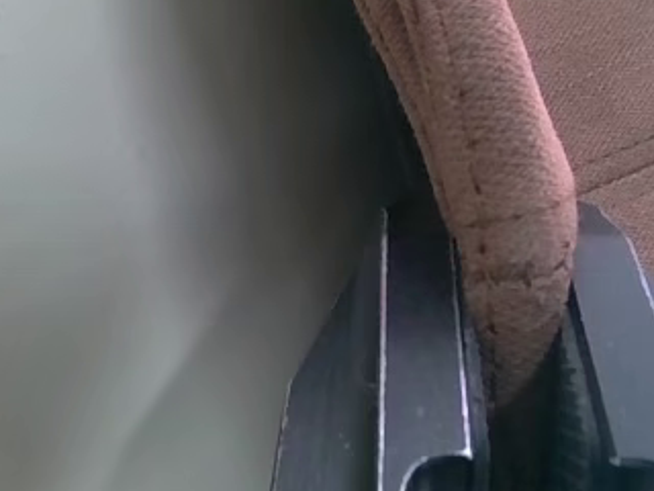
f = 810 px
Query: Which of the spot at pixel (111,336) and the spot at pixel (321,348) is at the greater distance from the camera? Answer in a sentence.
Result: I think the spot at pixel (111,336).
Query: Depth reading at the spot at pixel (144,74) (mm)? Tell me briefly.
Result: 109 millimeters, roughly.
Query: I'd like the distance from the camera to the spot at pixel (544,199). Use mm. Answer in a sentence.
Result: The depth is 69 millimeters.
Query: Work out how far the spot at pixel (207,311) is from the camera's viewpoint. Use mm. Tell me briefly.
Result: Depth: 108 millimeters.
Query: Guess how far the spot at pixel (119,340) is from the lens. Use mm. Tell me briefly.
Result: Close to 99 millimeters.
